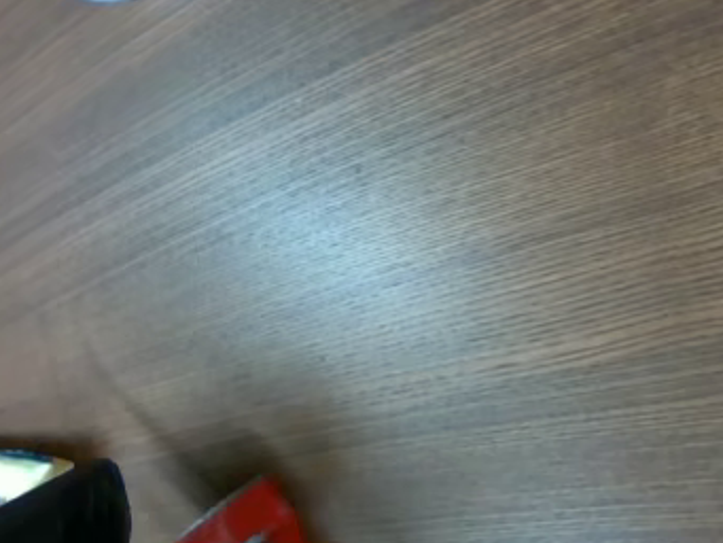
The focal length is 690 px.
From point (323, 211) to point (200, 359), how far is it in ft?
0.380

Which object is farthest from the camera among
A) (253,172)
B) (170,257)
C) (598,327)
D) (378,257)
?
(170,257)

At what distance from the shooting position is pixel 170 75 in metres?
0.367

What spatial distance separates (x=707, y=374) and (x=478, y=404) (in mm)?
97

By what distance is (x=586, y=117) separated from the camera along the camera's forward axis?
0.253m

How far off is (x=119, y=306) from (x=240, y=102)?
0.475ft

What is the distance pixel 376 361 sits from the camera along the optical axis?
12.73 inches

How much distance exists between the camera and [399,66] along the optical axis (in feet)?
0.964

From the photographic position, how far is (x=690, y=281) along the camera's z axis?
0.792ft

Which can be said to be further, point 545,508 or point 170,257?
point 170,257

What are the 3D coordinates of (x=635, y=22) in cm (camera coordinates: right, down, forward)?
(10.1, -9.2, 23.8)

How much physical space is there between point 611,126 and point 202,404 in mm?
259

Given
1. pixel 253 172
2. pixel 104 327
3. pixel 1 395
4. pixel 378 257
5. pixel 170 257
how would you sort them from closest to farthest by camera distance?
pixel 378 257 < pixel 253 172 < pixel 170 257 < pixel 104 327 < pixel 1 395

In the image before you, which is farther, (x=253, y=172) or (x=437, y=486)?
(x=253, y=172)

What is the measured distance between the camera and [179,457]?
1.326 feet

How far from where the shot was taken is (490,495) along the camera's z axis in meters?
0.300

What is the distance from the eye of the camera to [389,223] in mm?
308

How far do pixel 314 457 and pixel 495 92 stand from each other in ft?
0.649

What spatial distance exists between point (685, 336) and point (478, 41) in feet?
0.467

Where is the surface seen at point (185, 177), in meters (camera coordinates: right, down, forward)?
(-0.089, -0.049, 0.371)

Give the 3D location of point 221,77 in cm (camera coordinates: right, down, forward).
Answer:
(-6.8, -9.6, 34.8)

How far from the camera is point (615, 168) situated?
9.85 inches

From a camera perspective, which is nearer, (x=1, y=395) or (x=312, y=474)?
(x=312, y=474)
